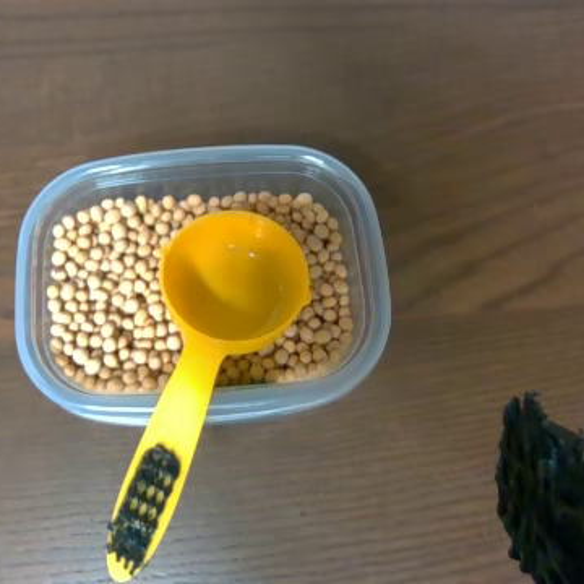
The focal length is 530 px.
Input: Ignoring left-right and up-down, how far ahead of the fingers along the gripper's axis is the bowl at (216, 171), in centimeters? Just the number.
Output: 17.4
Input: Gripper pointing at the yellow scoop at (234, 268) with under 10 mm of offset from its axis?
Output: nope
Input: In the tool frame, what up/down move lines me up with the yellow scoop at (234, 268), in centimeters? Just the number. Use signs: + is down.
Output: 2.1
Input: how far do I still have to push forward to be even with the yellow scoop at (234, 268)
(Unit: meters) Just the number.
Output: 0.154
